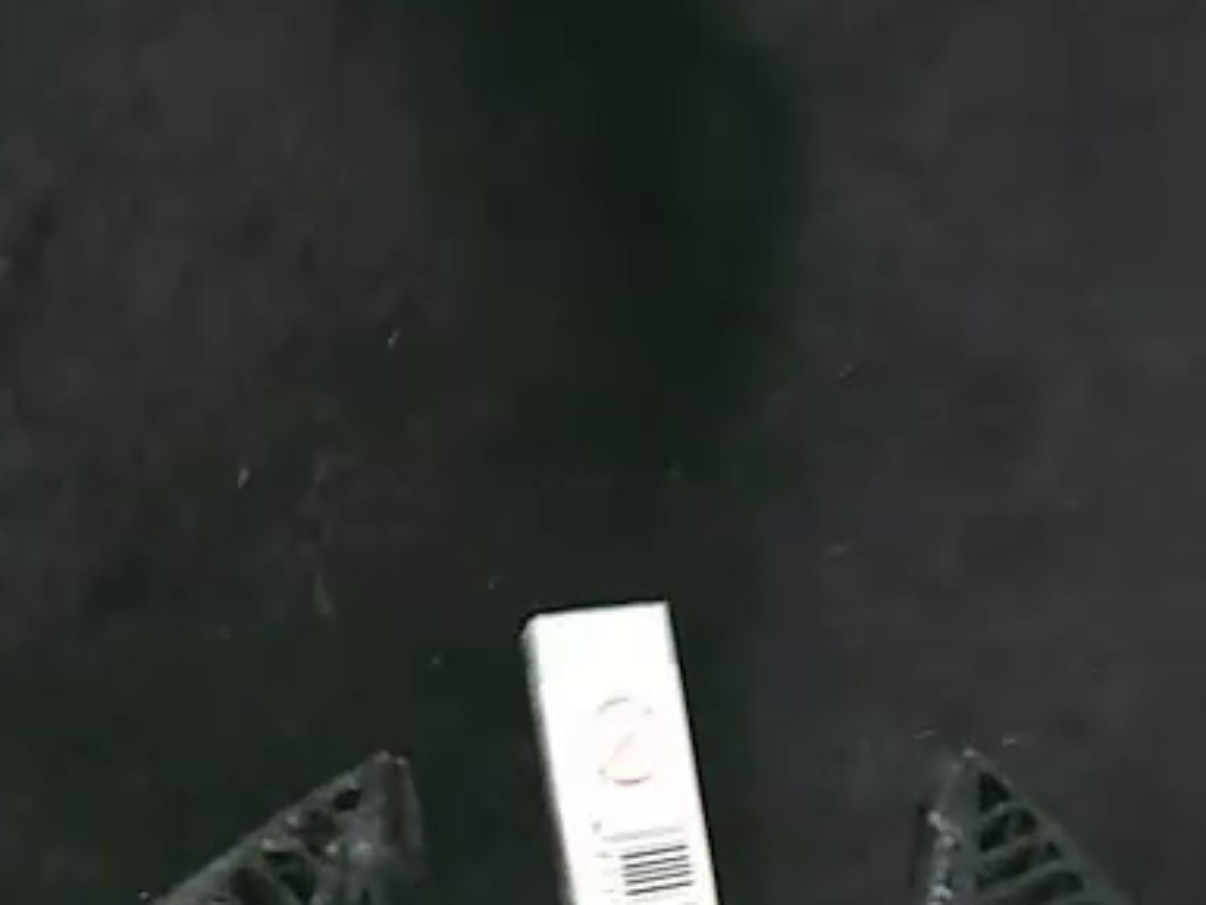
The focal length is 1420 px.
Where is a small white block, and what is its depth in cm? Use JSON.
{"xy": [634, 875], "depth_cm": 16.6}
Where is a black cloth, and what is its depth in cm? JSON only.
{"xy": [36, 264], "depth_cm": 17.9}
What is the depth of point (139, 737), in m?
0.175
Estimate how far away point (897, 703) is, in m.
0.180
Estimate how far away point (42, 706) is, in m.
0.175
